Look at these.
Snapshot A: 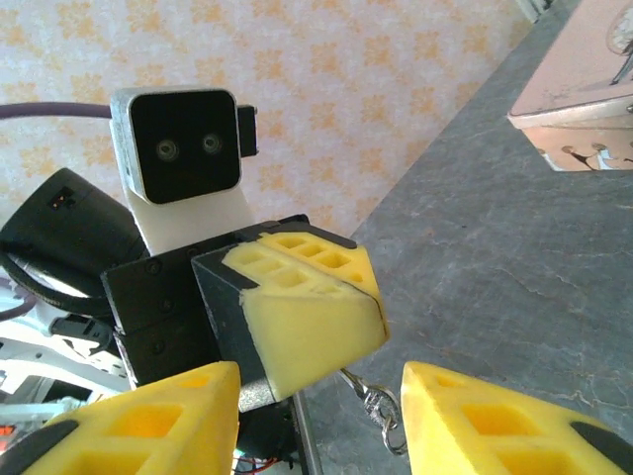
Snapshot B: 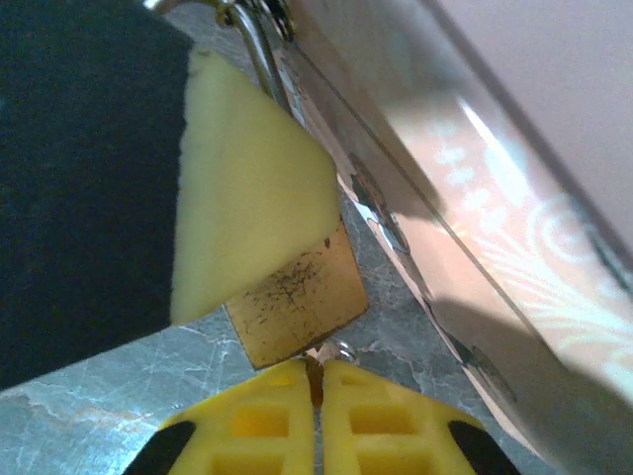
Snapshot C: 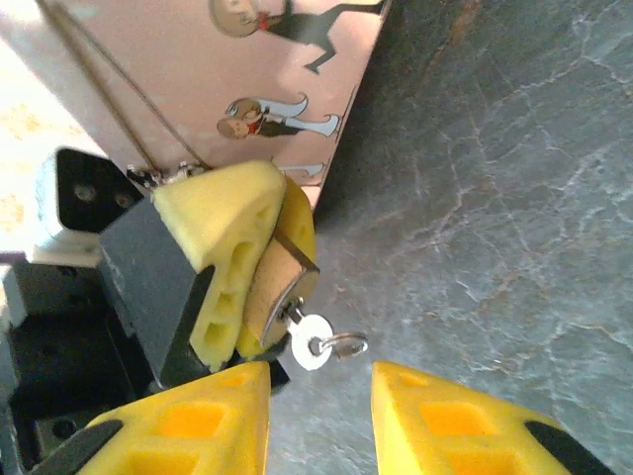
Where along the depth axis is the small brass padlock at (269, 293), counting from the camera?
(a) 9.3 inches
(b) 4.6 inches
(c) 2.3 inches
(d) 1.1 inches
b

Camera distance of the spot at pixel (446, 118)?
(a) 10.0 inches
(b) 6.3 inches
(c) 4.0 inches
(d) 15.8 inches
b

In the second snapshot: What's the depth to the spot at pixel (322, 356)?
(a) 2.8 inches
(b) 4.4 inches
b

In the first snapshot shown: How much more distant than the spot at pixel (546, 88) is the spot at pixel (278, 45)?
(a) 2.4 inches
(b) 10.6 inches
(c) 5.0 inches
b

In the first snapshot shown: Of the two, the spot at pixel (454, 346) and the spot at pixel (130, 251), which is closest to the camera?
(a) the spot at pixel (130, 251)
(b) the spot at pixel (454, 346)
a

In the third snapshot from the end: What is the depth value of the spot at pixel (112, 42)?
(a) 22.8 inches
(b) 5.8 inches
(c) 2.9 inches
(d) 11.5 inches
a

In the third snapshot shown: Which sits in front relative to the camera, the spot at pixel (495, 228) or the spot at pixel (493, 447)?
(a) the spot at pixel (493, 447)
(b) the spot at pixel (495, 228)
a

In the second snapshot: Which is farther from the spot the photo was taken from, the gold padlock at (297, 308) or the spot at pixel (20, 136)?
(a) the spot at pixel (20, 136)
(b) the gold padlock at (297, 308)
b

